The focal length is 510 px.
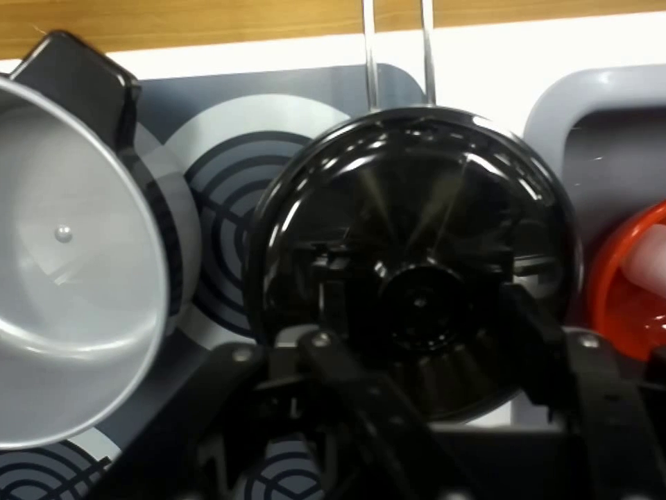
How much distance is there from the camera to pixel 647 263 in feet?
0.820

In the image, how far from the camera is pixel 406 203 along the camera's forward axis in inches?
6.49

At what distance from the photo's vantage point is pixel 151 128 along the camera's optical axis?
20.0 cm

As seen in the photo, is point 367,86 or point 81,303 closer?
point 367,86

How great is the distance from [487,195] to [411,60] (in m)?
0.062

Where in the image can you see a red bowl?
(610,278)

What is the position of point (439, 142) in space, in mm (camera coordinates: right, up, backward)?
(34, 34, -163)

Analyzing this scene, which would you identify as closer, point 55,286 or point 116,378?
point 116,378

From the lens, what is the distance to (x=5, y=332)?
220mm

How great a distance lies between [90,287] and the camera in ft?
0.716

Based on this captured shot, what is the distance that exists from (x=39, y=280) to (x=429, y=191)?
6.67 inches

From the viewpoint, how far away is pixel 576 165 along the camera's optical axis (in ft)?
0.859

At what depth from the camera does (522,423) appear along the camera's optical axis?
23.0 cm

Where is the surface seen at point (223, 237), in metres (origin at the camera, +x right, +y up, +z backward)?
(-0.046, 0.005, -0.211)

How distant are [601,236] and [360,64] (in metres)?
0.164

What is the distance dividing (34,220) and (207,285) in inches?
2.99

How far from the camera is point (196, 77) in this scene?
0.636ft

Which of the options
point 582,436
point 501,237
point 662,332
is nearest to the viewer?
point 582,436
